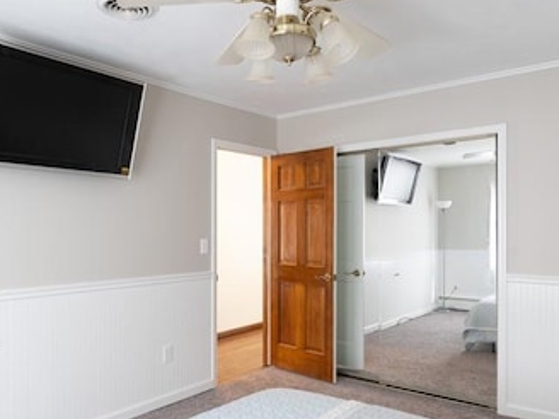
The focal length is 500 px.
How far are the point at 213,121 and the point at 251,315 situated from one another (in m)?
2.97

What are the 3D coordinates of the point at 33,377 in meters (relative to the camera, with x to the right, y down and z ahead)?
(-1.44, 0.98, 2.82)

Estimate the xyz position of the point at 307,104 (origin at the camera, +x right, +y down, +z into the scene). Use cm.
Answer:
(23, -89, 438)

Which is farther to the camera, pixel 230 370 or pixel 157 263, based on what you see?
pixel 230 370

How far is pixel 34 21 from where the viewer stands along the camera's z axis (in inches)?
101

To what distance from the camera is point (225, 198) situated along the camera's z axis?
5.96 m

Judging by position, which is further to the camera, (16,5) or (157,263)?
(157,263)

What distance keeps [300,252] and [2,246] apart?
250 centimetres

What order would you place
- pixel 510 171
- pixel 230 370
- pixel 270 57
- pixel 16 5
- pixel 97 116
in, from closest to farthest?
pixel 270 57 < pixel 16 5 < pixel 97 116 < pixel 510 171 < pixel 230 370

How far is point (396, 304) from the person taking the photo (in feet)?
14.9

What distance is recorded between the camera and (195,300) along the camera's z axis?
12.8 feet

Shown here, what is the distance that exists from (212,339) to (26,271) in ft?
5.44

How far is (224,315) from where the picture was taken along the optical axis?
579cm

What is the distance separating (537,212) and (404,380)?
1.70 metres

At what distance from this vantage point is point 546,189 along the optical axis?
3.44 m

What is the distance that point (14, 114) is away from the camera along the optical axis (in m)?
2.58

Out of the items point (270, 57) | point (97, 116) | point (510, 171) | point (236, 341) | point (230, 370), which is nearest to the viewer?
point (270, 57)

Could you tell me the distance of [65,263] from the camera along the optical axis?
3022mm

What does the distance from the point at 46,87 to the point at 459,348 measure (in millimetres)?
3578

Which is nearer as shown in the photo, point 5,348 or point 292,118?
point 5,348

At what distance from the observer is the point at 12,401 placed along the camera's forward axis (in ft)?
8.93

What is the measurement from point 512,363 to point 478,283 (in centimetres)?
70

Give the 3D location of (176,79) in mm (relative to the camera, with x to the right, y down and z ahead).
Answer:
(-740, -919, 3565)
